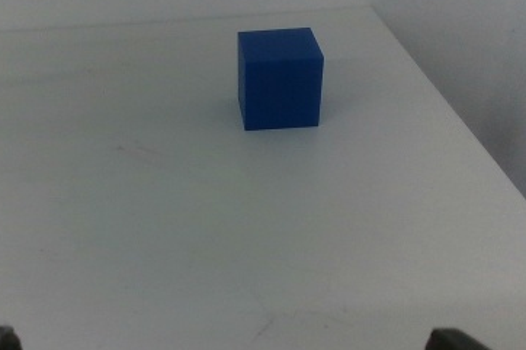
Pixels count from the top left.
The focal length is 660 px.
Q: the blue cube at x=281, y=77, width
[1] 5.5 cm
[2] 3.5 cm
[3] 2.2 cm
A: [1] 5.5 cm
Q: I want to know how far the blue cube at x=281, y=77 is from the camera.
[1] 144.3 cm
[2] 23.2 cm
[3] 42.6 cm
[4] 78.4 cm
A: [3] 42.6 cm
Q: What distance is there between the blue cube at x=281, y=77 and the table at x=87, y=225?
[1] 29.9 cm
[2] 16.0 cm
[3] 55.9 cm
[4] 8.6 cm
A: [2] 16.0 cm
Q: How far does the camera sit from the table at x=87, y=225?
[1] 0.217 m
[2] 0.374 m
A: [2] 0.374 m
